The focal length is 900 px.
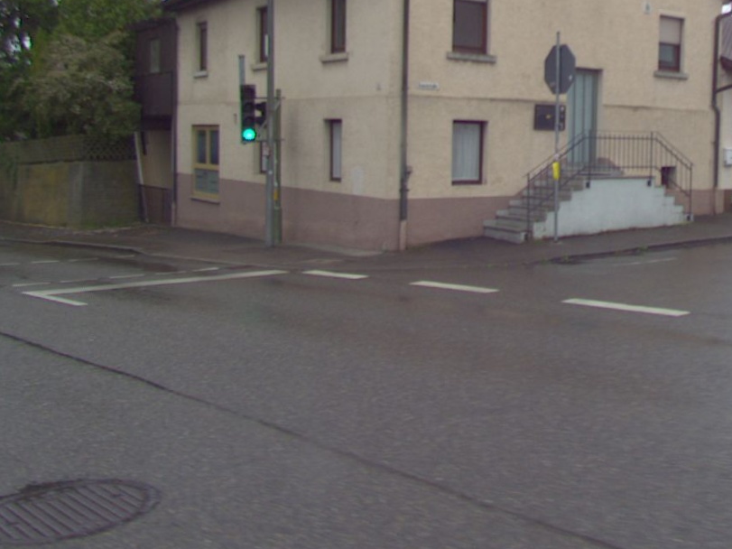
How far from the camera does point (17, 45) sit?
36.1m

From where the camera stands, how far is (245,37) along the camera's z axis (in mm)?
21885

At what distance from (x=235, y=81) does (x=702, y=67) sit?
1133 centimetres

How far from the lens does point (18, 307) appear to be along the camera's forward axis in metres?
12.3

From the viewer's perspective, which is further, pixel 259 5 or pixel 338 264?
pixel 259 5

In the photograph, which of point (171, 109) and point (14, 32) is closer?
point (171, 109)

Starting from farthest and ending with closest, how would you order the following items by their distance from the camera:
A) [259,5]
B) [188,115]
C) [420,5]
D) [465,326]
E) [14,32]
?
[14,32] → [188,115] → [259,5] → [465,326] → [420,5]

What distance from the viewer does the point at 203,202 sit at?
25.0 m

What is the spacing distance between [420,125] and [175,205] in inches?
605

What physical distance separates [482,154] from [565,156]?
1.64 m

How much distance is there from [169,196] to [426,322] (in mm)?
15048

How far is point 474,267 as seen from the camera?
14937 millimetres

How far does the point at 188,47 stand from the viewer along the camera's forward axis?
2557 cm

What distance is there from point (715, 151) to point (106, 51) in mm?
18885

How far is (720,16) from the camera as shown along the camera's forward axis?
19.9 metres

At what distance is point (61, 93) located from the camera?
27397 mm

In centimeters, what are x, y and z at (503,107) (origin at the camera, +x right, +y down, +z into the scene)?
(263, -313, 1711)

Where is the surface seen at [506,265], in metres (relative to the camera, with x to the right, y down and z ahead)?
(2.35, -0.12, 15.02)

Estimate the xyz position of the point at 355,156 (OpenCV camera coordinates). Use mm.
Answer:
(-184, -2149, 17212)

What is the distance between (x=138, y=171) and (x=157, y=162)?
0.64 m

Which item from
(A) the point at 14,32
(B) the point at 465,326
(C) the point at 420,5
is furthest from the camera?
(A) the point at 14,32

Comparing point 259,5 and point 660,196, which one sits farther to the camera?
point 259,5

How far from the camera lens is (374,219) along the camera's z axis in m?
16.7
